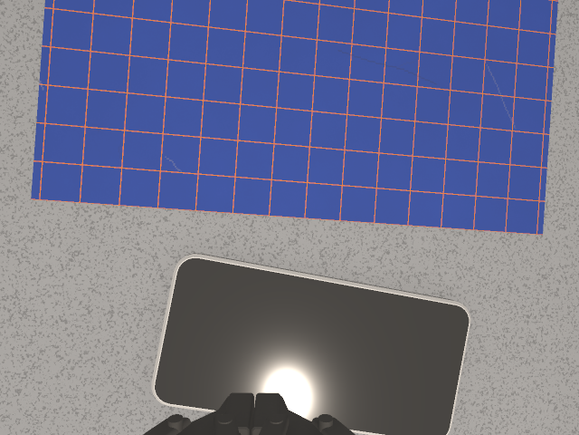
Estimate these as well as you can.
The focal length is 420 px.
1. how far do the fingers have to go forward to get to the phone seen at (310, 346)
Use cm. No need to be exact.
Around 7 centimetres.
2. Operator check: the phone seen at (310, 346) left or right of TCP?
Right.
3. How far does pixel (56, 217) sit to either side of the jaws, in cm? No need to be exact.
Left: 10 centimetres.
4. How much do the fingers need to go left or right to get in line with pixel (426, 58), in cm? No need to be exact.
Right: 9 centimetres.
5. If the hand keeps moving straight where it points, how far until the fingertips are level with pixel (352, 399), in cm? No need to be exact.
Around 7 centimetres.
6. From the gripper's perspective, how far above or below its aim is pixel (56, 217), in cm? No need to be exact.
Up: 6 centimetres.
7. Is pixel (352, 399) rightward of where the gripper currently is?
Yes.
